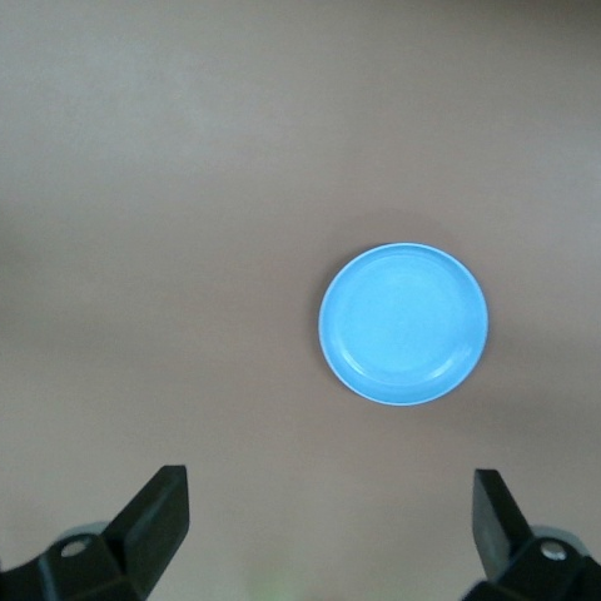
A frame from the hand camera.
Width-wise, the blue plate @ <405, 307> comes in at 19.9 centimetres.
The range from the camera to the blue plate @ <405, 307> is 58.3 centimetres.
